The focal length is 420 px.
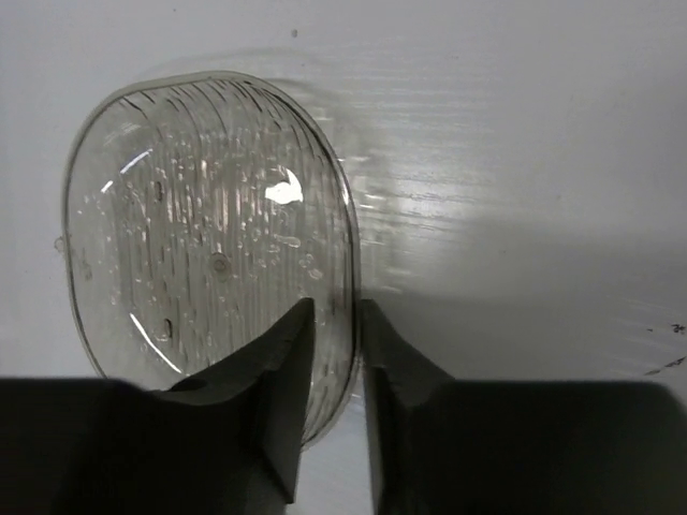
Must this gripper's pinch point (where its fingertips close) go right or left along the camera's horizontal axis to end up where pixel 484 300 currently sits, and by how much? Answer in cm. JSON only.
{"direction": "right", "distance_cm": 4.8}

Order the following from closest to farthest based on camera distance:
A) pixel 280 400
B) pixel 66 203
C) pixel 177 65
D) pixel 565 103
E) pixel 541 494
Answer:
1. pixel 541 494
2. pixel 280 400
3. pixel 565 103
4. pixel 177 65
5. pixel 66 203

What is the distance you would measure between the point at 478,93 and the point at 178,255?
0.446 feet

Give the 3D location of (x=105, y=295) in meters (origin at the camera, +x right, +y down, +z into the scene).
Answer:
(-0.124, 0.021, 0.209)

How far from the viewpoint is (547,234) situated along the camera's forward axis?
0.406 ft

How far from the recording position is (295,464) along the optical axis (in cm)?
9.4

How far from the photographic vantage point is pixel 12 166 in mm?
230

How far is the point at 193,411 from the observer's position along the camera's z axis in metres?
0.04

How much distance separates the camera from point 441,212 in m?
0.14

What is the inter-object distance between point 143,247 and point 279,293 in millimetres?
75

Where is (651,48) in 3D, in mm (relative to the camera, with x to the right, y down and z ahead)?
(77, -53, 107)

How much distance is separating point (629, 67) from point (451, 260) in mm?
71

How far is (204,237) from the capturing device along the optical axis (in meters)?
0.17

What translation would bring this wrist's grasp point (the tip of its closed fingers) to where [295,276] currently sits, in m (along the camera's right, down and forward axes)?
(-0.016, -0.011, 0.011)

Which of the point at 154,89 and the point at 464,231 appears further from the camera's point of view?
the point at 154,89

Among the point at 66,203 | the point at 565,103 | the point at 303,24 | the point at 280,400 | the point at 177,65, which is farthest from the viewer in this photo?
the point at 66,203

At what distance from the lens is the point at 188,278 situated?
0.599 feet

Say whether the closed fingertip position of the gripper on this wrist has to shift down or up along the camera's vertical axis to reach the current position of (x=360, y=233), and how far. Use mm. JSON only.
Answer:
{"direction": "up", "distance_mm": 26}

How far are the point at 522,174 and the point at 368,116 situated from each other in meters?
0.05

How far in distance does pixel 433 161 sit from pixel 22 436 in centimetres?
12.3

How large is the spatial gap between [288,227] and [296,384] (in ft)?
0.25

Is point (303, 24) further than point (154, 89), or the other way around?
point (154, 89)

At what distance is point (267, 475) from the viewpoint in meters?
0.07

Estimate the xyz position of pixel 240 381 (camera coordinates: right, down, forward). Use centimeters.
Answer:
(-2.0, 2.3, 7.6)

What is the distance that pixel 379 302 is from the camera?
0.490 ft

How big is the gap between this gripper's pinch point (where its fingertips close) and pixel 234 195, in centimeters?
6.0

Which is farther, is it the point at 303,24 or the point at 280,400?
the point at 303,24
